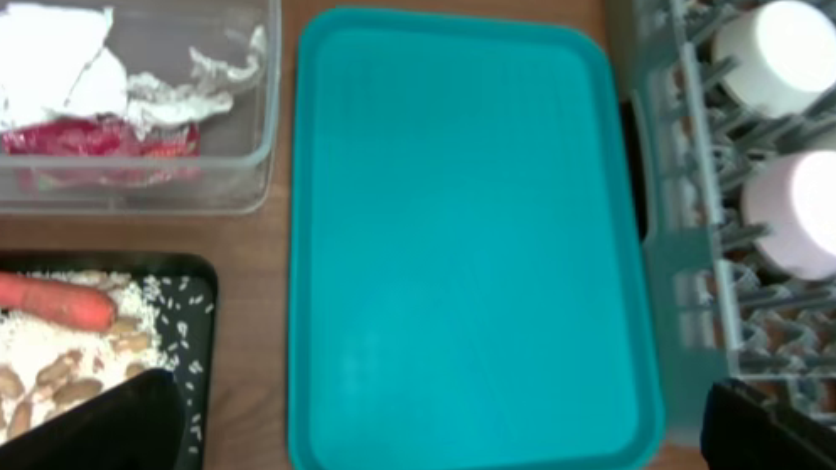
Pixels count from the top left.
Give the along-axis distance from the fingertip plane to the tray at pixel 474,369. [centimeters] Roughly is fine. Just the number. 27
lateral delta fingertips to the carrot at pixel 75,305
[centimeters] Roughly is fine. Just the number. Positive means right. -25
Would the carrot at pixel 75,305 remain out ahead of the end effector after it moves 50 cm forward? Return a boolean. false
Operator question: is the tray at pixel 474,369 to the gripper's left in this view? Return a boolean. false
